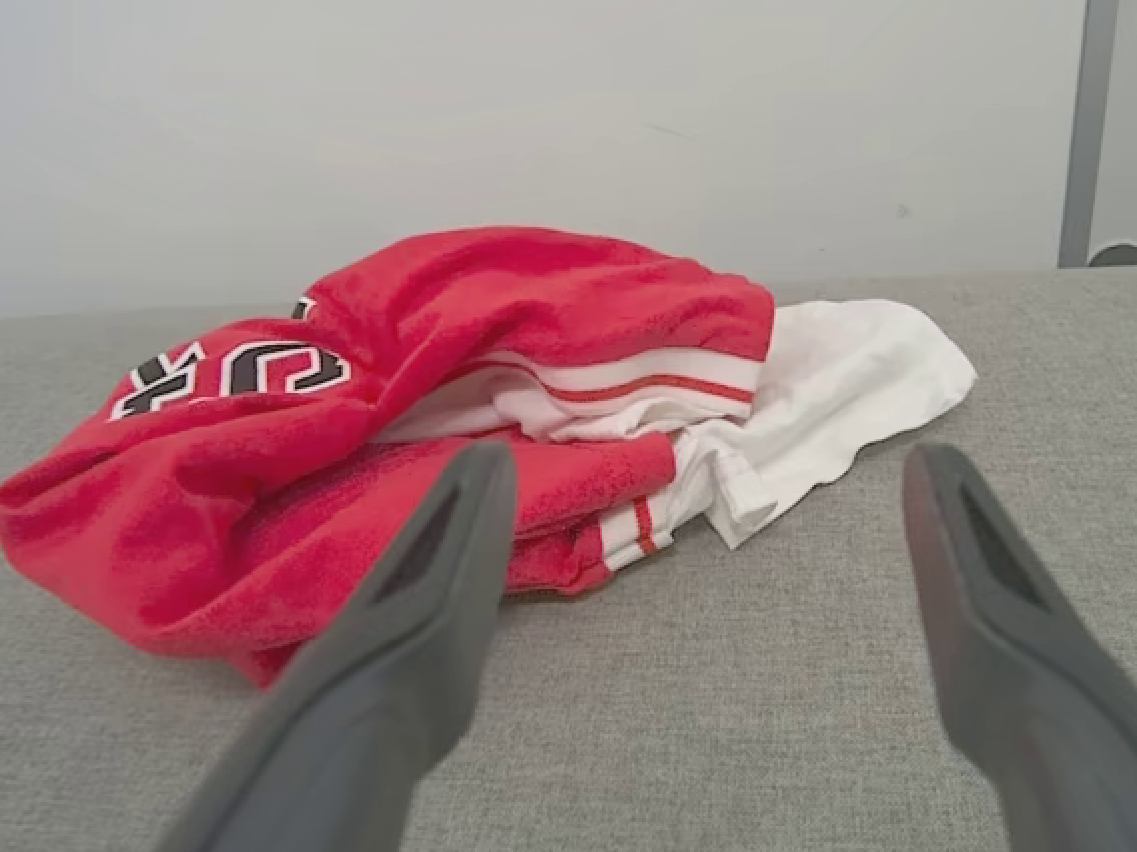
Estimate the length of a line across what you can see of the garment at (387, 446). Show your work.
Actual size ≈ 20.1 cm
Edge pixels: (10, 559), (769, 333)
Size in pixels = √((769 − 10)² + (559 − 333)²) = 792 px
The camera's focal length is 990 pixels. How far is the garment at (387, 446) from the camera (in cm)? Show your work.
Depth = focal length × actual size ÷ size in pixels = 990 × 20.1 ÷ 792 = 25.1 cm
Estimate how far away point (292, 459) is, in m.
0.263
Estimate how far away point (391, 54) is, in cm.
60.4
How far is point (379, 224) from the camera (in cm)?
65.2
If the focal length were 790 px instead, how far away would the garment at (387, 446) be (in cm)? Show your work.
Depth = focal length × actual size ÷ size in pixels = 790 × 20.1 ÷ 792 = 20.0 cm
